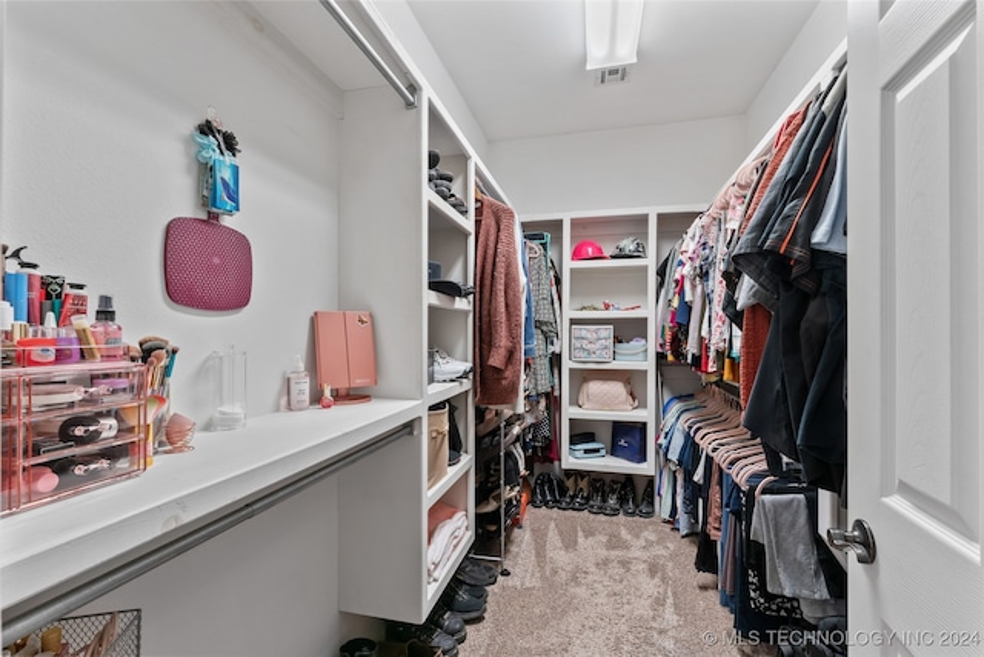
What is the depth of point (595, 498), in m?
2.94
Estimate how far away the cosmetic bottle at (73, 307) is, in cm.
69.4
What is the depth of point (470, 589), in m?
1.87
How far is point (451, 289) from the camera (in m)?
1.54
